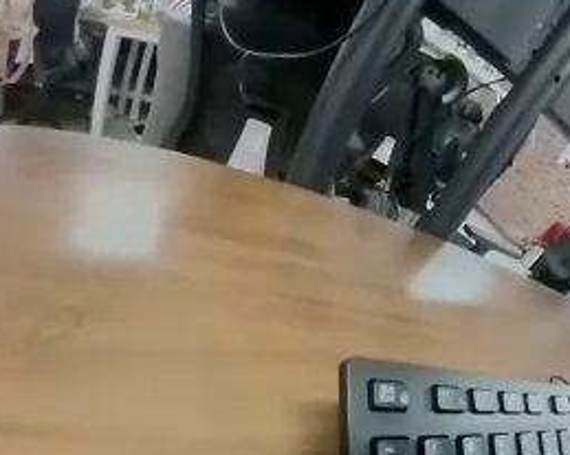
Q: Looking at this photo, what's the depth of the spot at pixel (223, 447)? Use metres.
A: Roughly 0.13 m.
Q: Is the spot at pixel (188, 137) at a shallower depth than the spot at pixel (291, 313)? (yes/no)
A: No.
Q: Give me the depth of the spot at pixel (262, 381). Use metres.
A: Roughly 0.16 m.
Q: How far does the spot at pixel (291, 313) sit from the spot at pixel (262, 381)? Use metres.
A: Roughly 0.06 m.
